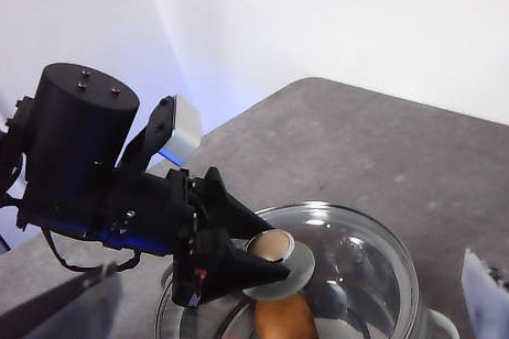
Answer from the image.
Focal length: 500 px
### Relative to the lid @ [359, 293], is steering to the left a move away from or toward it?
away from

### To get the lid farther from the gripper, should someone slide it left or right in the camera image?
right

